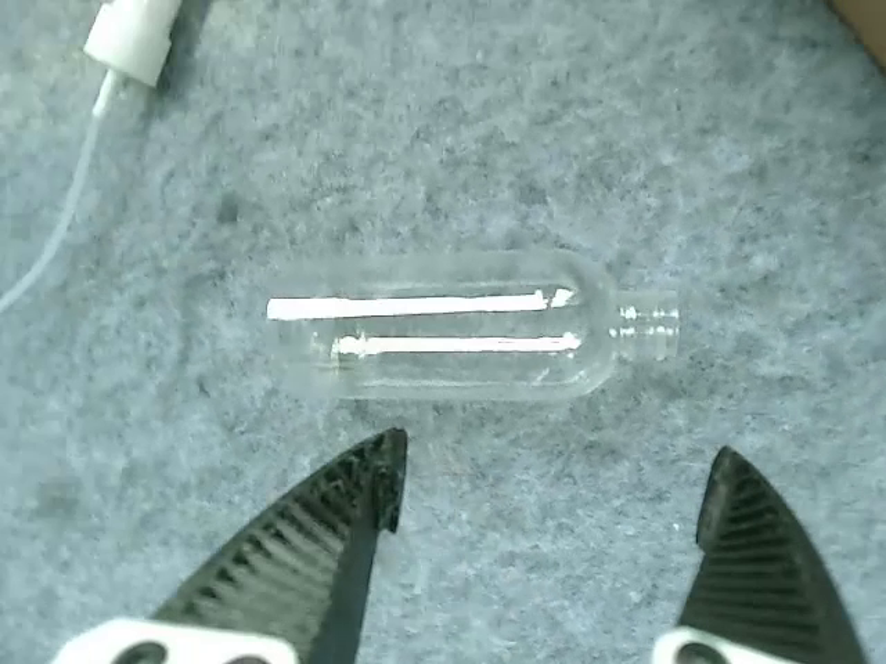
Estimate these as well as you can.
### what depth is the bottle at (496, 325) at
The bottle at (496, 325) is at a depth of 196 mm.

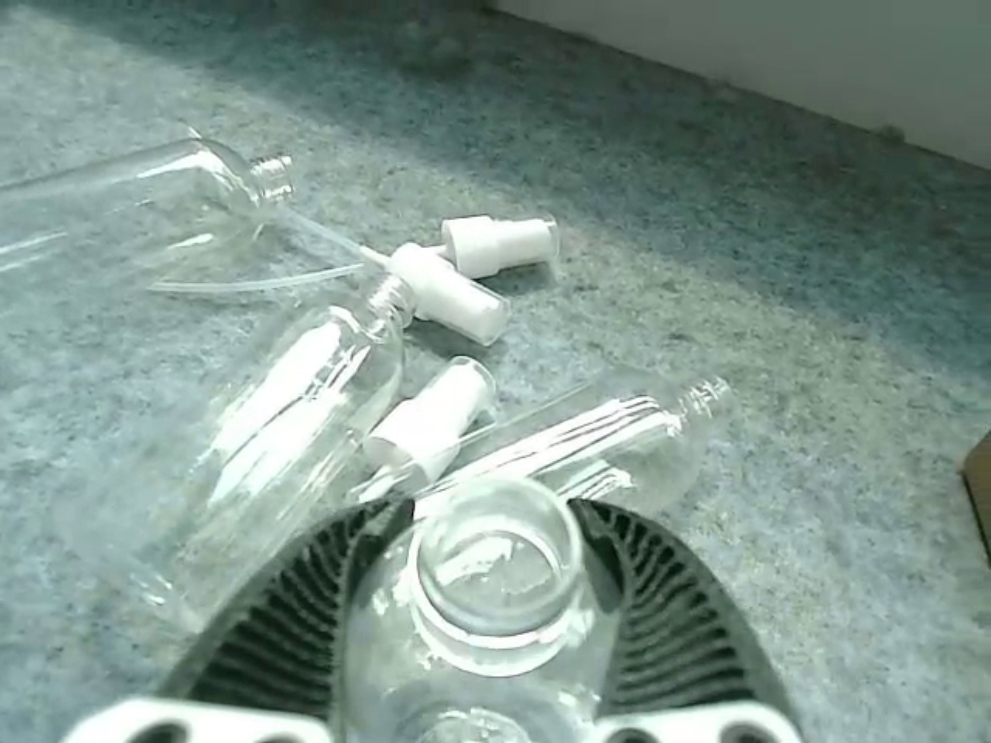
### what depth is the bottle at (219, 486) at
The bottle at (219, 486) is at a depth of 197 mm.

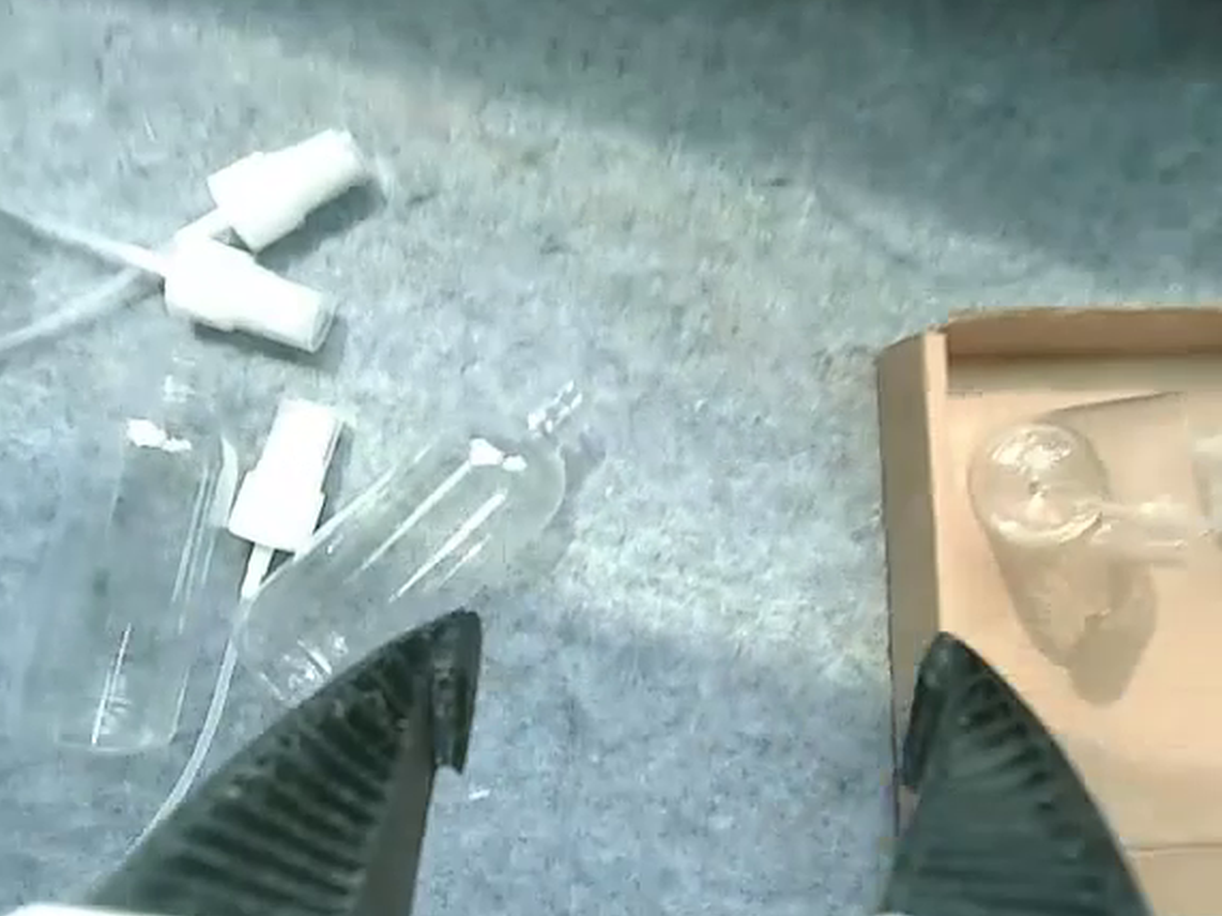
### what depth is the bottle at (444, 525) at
The bottle at (444, 525) is at a depth of 281 mm.

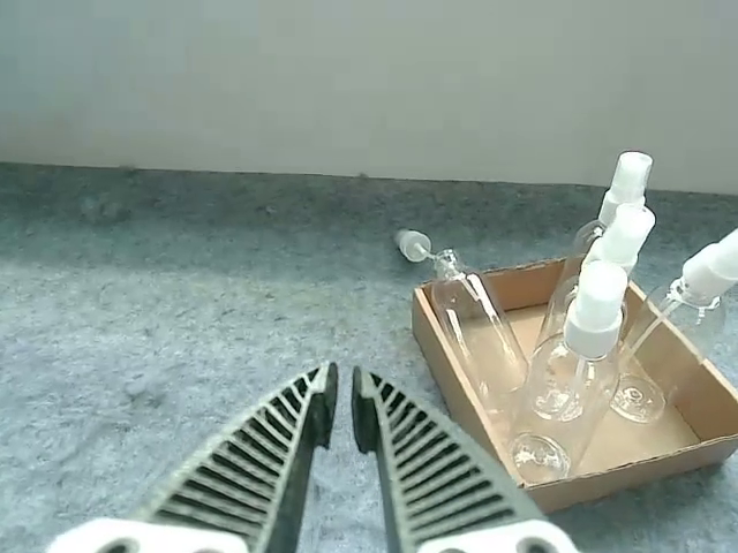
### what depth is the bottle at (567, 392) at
The bottle at (567, 392) is at a depth of 254 mm.

